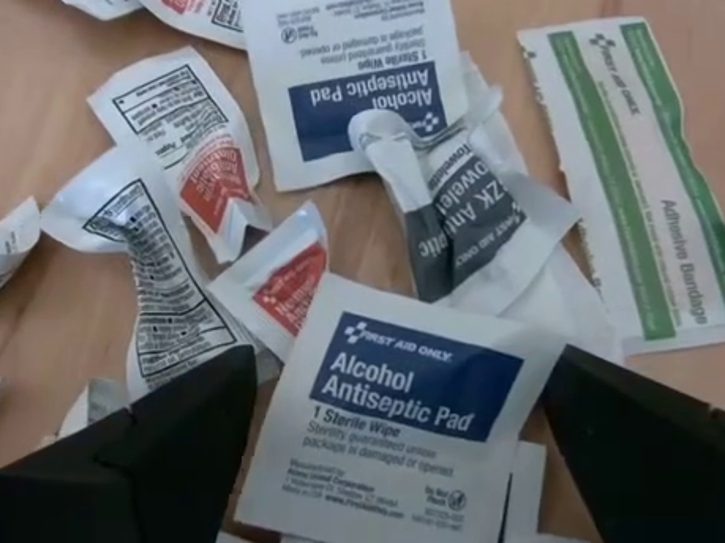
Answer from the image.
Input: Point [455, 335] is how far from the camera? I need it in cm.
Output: 10.2 cm
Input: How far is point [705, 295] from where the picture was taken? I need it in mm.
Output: 115 mm
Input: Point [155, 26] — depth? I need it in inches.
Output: 5.5 in
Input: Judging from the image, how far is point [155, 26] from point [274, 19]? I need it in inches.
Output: 1.4 in
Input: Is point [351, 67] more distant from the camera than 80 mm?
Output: yes
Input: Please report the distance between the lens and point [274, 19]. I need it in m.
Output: 0.129 m
